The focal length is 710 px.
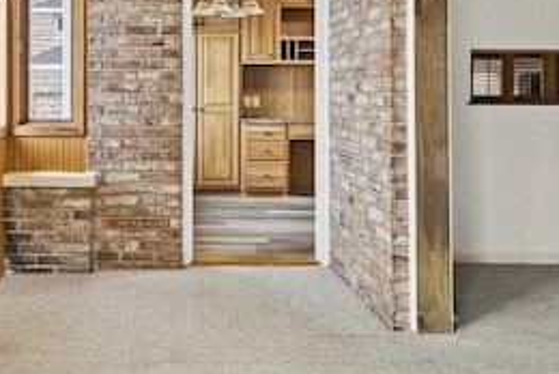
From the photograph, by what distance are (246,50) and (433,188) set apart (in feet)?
15.1

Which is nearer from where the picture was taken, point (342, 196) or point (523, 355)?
point (523, 355)

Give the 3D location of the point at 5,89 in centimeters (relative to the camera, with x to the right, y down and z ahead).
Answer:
(-182, -64, 450)

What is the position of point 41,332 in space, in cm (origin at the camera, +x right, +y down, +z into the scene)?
(-117, 71, 346)

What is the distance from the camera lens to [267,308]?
4040 millimetres

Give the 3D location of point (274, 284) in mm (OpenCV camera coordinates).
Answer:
(-52, 592, 4559)

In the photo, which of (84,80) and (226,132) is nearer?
(84,80)

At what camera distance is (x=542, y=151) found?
518 centimetres

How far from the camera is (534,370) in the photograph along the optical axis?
3.32 meters

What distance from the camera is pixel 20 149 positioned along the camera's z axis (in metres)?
4.74

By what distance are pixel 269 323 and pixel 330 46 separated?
2.10 metres

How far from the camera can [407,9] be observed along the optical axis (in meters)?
3.63

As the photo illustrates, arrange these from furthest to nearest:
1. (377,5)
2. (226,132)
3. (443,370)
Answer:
1. (226,132)
2. (377,5)
3. (443,370)

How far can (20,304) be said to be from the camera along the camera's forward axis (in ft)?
12.8

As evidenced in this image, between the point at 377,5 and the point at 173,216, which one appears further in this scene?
the point at 173,216

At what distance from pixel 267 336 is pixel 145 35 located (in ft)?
7.39

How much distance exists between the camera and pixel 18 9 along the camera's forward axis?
4.58m

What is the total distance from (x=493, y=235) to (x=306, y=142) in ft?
10.6

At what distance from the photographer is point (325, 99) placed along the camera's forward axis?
5083mm

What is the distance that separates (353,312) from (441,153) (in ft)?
3.28

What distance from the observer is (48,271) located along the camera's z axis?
15.0ft

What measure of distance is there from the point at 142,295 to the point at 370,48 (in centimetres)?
192

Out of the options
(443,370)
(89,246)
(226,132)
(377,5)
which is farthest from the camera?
(226,132)
